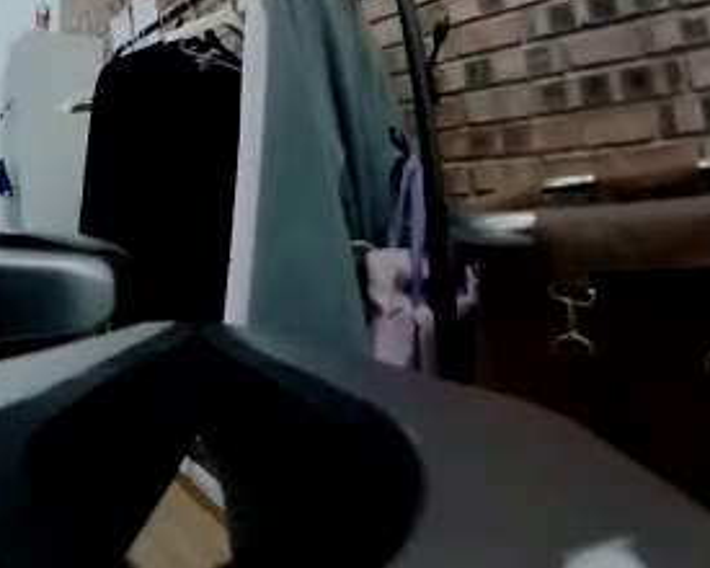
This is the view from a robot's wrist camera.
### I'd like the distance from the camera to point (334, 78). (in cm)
44.5 centimetres

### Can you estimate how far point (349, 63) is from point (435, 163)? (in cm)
17.1 centimetres

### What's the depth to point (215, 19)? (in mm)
576 millimetres

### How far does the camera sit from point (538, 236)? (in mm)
270 millimetres

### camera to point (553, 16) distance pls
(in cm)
55.6 centimetres

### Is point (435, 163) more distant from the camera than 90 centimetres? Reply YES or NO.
NO

